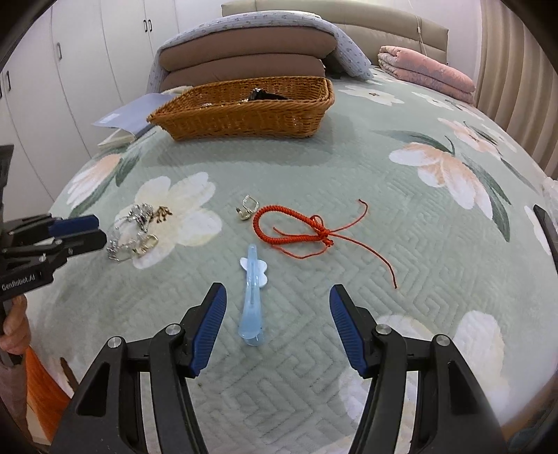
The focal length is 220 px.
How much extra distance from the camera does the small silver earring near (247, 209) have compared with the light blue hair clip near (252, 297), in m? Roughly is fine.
0.05 m
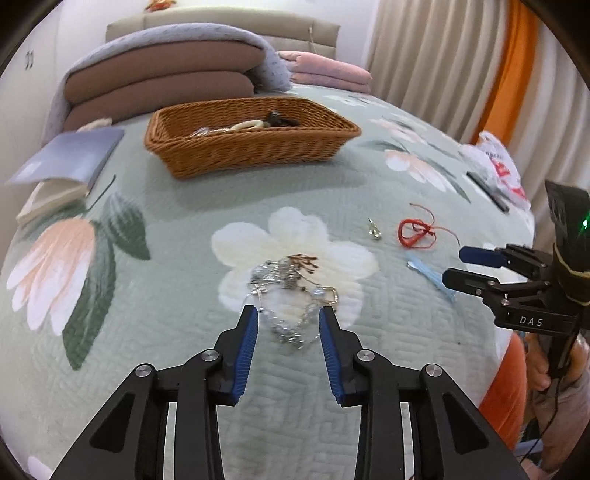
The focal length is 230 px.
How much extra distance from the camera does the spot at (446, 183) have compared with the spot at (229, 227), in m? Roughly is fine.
0.17 m
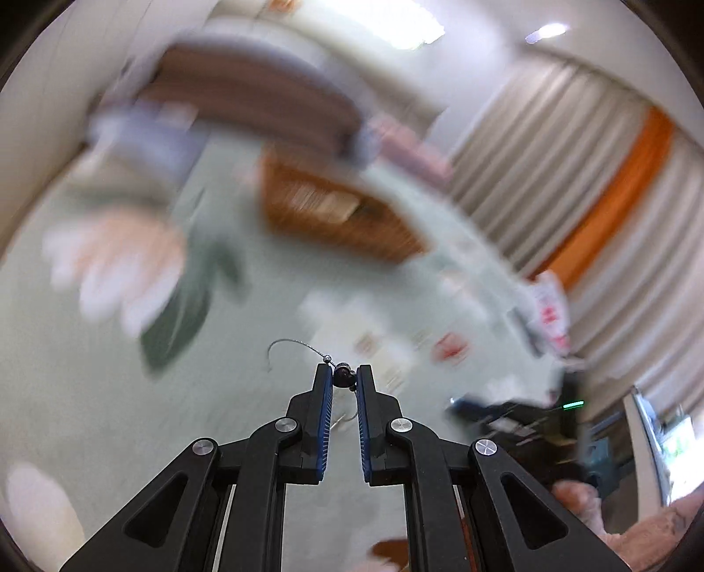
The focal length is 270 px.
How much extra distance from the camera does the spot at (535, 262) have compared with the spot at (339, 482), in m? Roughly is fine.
1.39 m
